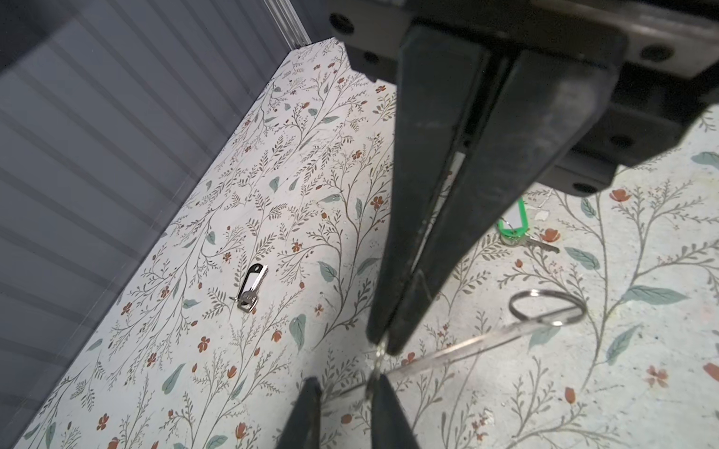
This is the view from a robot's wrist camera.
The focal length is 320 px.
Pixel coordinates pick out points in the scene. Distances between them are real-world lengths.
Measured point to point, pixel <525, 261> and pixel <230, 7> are 0.720 metres apart.
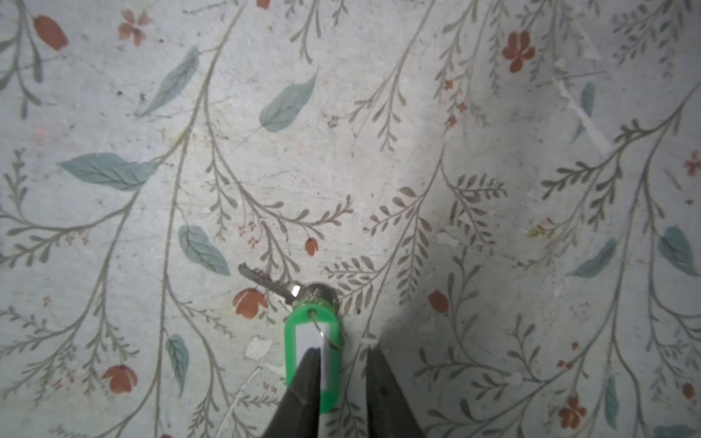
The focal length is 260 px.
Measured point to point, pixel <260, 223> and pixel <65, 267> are 0.071 metres apart.
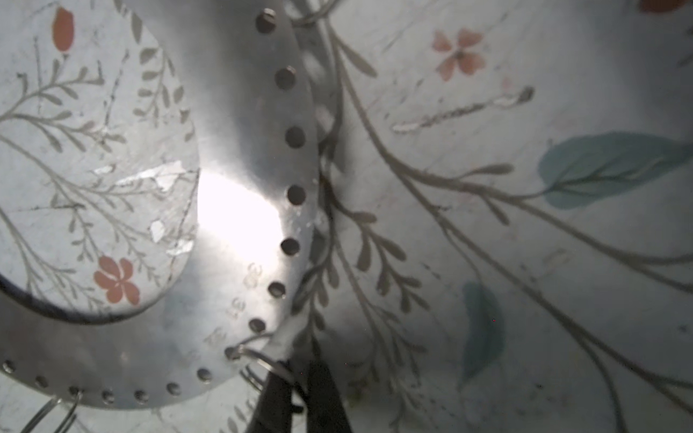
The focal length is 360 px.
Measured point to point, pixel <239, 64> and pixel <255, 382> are 0.080 metres apart.
